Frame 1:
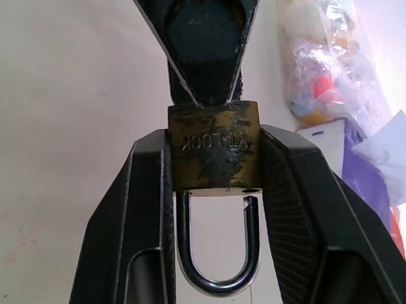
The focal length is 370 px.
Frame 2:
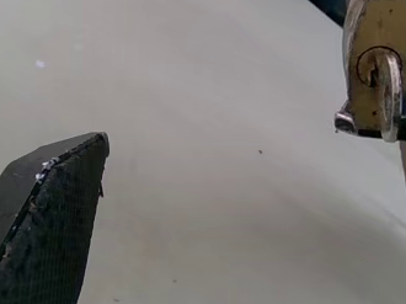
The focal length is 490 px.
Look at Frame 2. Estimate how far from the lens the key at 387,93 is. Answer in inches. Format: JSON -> {"answer_in": 3.4}
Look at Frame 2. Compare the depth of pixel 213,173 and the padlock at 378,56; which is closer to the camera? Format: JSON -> {"answer": "padlock at 378,56"}
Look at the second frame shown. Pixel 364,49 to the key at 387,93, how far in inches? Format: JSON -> {"answer_in": 0.4}
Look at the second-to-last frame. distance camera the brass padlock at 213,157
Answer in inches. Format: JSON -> {"answer_in": 3.6}
